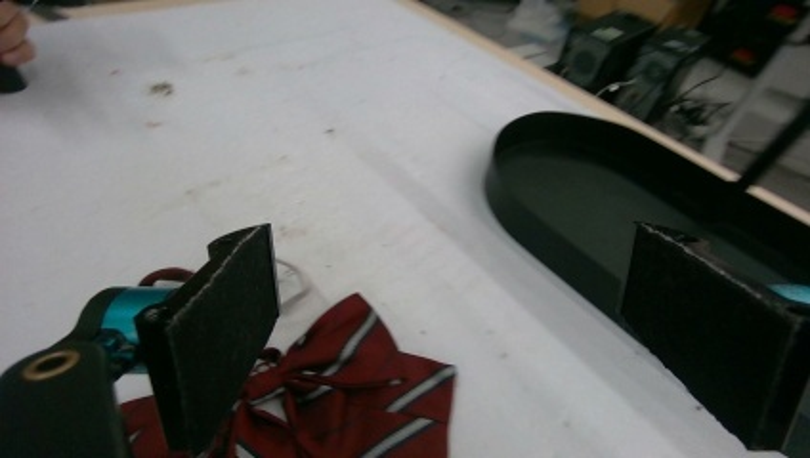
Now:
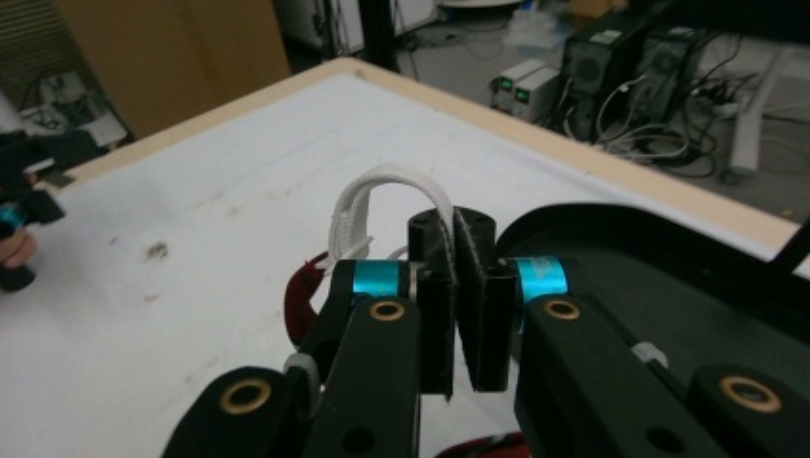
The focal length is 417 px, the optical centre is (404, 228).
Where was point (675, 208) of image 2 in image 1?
hidden
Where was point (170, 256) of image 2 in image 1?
[175, 95]
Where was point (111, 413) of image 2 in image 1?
[109, 206]
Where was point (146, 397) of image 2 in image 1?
[145, 200]
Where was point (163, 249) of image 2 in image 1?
[168, 88]
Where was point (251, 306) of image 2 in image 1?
[256, 148]
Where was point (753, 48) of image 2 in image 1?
[732, 80]
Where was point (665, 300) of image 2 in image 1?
[639, 208]
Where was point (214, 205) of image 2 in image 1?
[224, 63]
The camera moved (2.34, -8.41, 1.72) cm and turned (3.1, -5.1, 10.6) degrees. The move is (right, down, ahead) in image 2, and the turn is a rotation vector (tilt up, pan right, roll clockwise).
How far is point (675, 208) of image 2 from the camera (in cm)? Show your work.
In image 1: hidden, so can't triangulate
Depth by eye: about 36.2 cm
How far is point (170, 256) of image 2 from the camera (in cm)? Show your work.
In image 1: (175, 95)
Lens distortion: small
Without the rotation = (175, 95) rotated by (-3.1, 5.1, -10.6) degrees = (206, 163)
Parallax in y = 163 - 256 = -93 px
Pixels from centre = 163 - 228 = -65 px
Depth = (focal length * move down - pixels from centre * move ahead) / parallax = (417 * (-8.41) - (-65) * 1.72) / (-93) = (-3506.97 - (-111.8)) / (-93) = -3395.17 / (-93) = 36.5 cm
